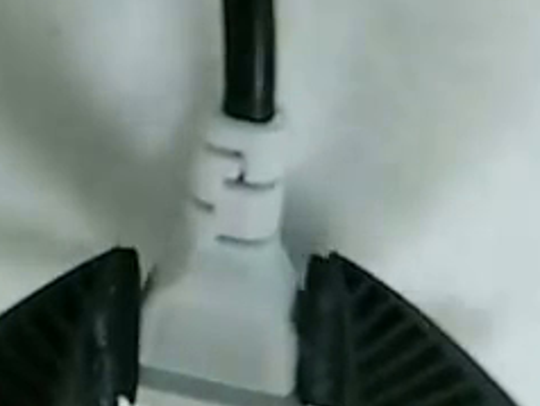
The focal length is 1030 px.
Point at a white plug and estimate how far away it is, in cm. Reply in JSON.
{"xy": [218, 339], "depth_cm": 11.9}
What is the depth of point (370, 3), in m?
0.108
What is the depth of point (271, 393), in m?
0.120
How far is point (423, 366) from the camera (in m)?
0.107
